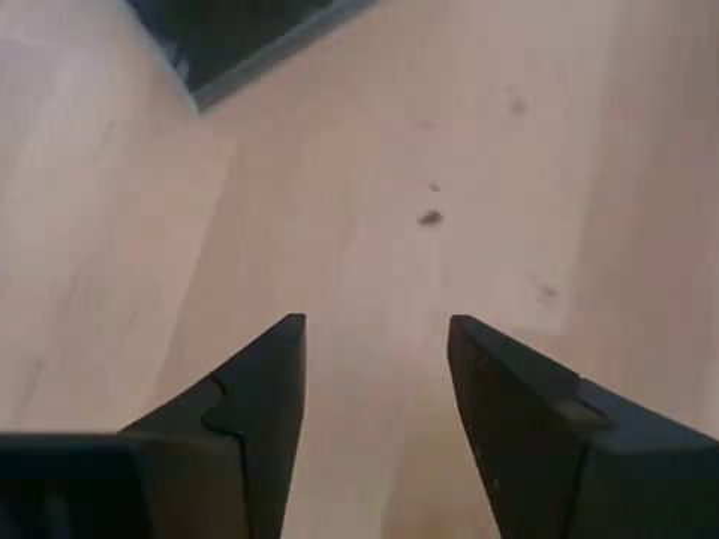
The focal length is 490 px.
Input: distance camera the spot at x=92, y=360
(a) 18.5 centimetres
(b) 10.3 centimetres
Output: a
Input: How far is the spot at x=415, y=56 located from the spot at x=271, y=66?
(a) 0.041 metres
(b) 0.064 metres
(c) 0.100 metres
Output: b
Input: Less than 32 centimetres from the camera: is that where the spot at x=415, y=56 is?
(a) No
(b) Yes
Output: b
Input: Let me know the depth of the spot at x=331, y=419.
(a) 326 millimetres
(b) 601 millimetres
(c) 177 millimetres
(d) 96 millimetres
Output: c
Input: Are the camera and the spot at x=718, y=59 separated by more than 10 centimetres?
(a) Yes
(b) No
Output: a
